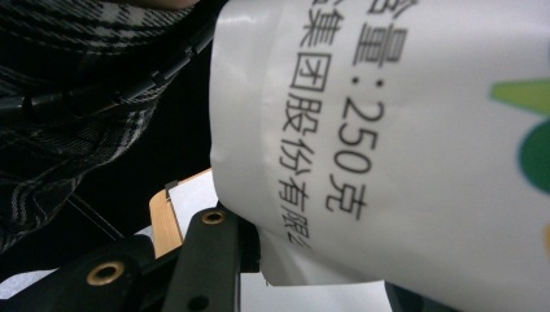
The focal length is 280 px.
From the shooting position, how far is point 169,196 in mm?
423

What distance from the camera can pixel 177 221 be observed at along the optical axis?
0.37 metres

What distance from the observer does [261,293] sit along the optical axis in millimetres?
226

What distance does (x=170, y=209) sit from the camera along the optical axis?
40.0 cm
